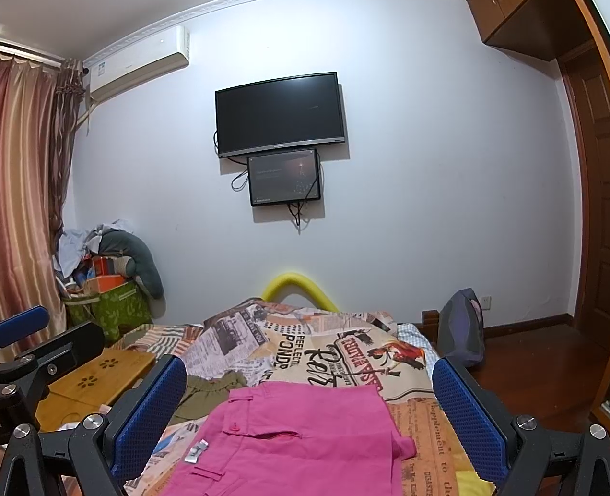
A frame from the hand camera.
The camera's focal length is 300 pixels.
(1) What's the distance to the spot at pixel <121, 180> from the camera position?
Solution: ~1812 millimetres
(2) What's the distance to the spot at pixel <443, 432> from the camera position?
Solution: ~417 millimetres
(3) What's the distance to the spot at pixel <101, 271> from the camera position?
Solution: ~1558 millimetres
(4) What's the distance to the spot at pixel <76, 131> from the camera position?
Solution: ~1782 millimetres
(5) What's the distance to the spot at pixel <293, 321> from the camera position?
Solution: ~946 millimetres
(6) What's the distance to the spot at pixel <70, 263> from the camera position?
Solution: ~1573 millimetres
